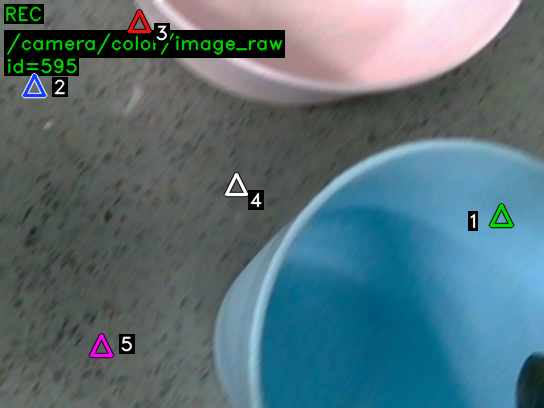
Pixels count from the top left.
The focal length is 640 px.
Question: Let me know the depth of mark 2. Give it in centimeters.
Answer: 17 centimeters

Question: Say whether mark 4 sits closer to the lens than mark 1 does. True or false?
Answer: false

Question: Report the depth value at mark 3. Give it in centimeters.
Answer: 18 centimeters

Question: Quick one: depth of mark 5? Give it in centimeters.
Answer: 16 centimeters

